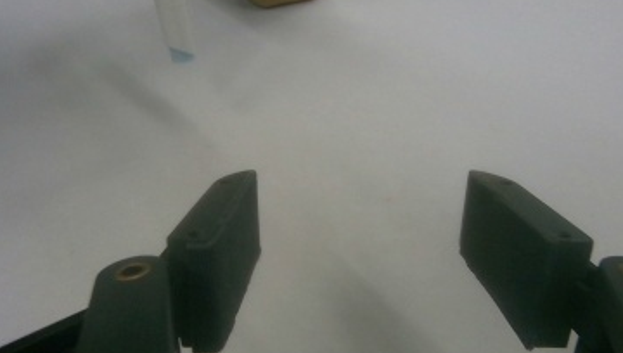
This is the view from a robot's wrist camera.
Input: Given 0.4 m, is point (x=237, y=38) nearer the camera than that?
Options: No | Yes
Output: Yes
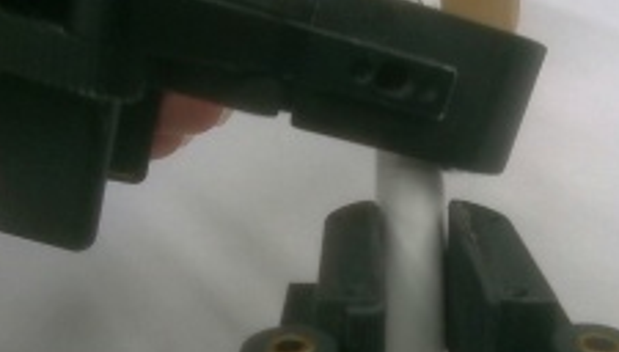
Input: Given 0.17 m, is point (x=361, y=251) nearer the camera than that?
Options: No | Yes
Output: Yes
